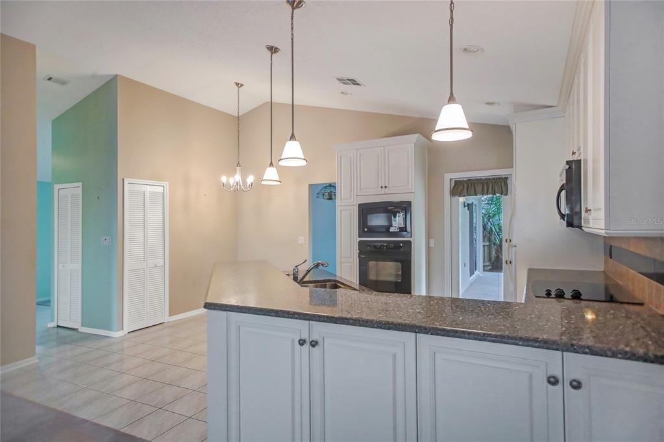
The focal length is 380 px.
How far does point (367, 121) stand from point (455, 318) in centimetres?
437

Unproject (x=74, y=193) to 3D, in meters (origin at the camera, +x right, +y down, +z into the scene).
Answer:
(-3.44, -0.37, 5.05)

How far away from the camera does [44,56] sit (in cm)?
401

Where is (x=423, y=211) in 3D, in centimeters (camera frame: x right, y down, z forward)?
(113, -12, 465)

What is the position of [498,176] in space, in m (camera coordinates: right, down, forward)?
(1.95, -0.52, 4.40)

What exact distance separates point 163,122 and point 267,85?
5.15ft

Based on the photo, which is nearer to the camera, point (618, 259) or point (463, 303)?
point (463, 303)

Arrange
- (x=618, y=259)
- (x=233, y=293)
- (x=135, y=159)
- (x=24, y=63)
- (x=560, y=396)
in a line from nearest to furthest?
1. (x=560, y=396)
2. (x=233, y=293)
3. (x=618, y=259)
4. (x=24, y=63)
5. (x=135, y=159)

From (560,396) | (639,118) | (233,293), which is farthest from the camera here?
(233,293)

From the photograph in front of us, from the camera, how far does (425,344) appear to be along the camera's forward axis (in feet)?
4.12

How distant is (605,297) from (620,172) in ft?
3.68

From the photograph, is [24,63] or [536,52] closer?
[536,52]

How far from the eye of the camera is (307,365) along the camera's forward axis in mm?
1453

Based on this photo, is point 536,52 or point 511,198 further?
point 511,198

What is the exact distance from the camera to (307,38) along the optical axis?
2.82 meters

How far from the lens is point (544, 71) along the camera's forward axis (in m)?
2.45

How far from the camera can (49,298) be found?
280 inches

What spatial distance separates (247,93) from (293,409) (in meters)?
5.03

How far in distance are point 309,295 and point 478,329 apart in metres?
0.82

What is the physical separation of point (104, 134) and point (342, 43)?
3.54m

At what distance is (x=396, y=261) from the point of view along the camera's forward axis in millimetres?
4406

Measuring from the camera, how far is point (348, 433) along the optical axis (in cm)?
137

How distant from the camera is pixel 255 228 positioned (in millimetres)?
6359
